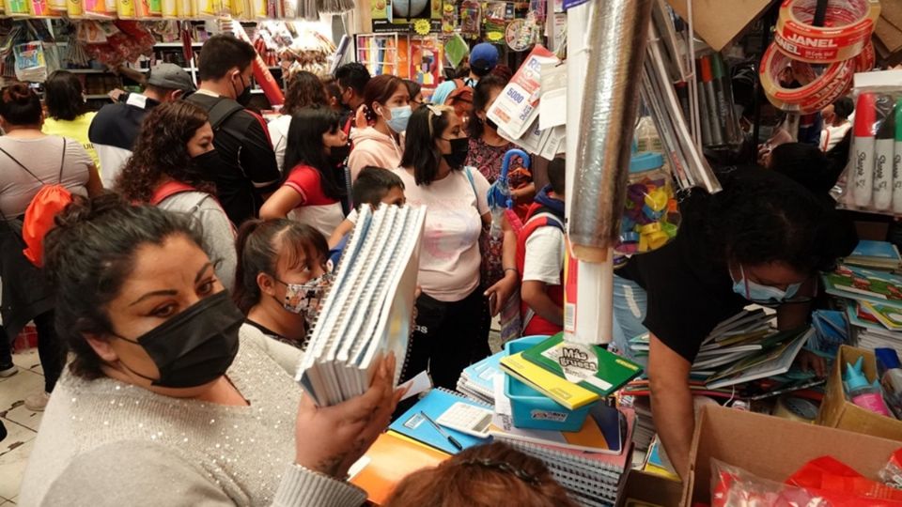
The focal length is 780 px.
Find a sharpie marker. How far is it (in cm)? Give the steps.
Location: (884, 154)
Edge pixels: (882, 210), (886, 95)
Apparent size = √((886 − 882)² + (210 − 95)²) = 115 px
Real size ≈ 15.5 cm
Depth = focal length × real size ÷ apparent size = 780 × 15.5 ÷ 115 = 105.1 cm
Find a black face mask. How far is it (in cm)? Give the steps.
Location: (194, 343)
Edge pixels: (138, 376), (241, 313)
Apparent size = √((241 − 138)² + (376 − 313)²) = 121 px
Real size ≈ 15.2 cm
Depth = focal length × real size ÷ apparent size = 780 × 15.2 ÷ 121 = 98.0 cm
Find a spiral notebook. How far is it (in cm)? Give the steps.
Location: (365, 305)
Edge pixels: (324, 405), (407, 206)
Apparent size = √((407 − 324)² + (405 − 206)²) = 216 px
Real size ≈ 21.9 cm
Depth = focal length × real size ÷ apparent size = 780 × 21.9 ÷ 216 = 79.1 cm
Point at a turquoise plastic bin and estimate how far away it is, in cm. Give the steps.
Location: (536, 401)
Edge pixels: (505, 345), (560, 430)
Apparent size = √((560 − 505)² + (430 − 345)²) = 101 px
Real size ≈ 14.3 cm
Depth = focal length × real size ÷ apparent size = 780 × 14.3 ÷ 101 = 110.4 cm
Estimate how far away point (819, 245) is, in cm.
111.3
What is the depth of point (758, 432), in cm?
103.7
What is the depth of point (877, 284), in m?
1.239
